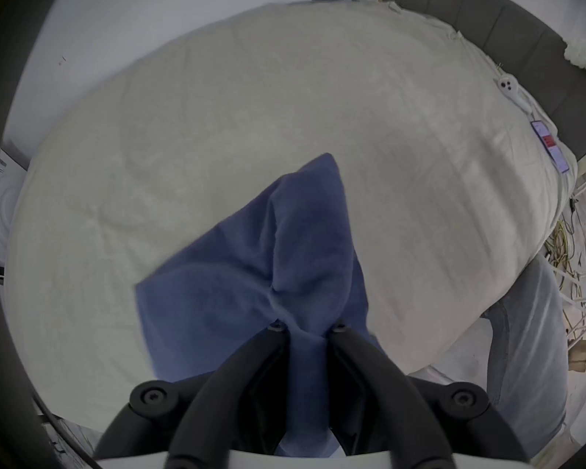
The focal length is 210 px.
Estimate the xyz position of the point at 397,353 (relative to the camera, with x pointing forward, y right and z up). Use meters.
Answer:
(0.167, 0.100, -0.119)

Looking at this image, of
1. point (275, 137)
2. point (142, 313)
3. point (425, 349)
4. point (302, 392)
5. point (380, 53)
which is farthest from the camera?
point (380, 53)

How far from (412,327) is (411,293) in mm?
35

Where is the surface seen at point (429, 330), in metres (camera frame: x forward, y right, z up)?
(0.169, 0.137, -0.102)

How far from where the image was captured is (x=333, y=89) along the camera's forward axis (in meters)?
0.267

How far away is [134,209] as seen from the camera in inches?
8.99

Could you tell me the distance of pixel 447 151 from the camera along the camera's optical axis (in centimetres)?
22.5

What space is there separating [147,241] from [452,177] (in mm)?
395

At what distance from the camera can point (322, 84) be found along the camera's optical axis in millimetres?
273

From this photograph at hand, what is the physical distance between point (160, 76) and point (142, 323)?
0.525m

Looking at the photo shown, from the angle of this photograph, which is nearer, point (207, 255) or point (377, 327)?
point (377, 327)

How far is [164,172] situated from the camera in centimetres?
24.1

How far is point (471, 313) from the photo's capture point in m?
0.168

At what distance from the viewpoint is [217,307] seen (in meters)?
0.175

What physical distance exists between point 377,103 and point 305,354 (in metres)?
0.325

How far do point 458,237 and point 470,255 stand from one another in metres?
0.027

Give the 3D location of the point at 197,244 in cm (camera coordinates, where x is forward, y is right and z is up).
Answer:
(21.0, -10.2, -1.2)

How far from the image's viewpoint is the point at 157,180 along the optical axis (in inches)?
9.38

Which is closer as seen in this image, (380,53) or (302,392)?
(302,392)

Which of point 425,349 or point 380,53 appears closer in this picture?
point 425,349

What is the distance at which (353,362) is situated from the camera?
2.59 inches

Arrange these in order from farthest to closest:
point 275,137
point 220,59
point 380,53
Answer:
point 220,59, point 380,53, point 275,137

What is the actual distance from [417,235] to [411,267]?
36mm
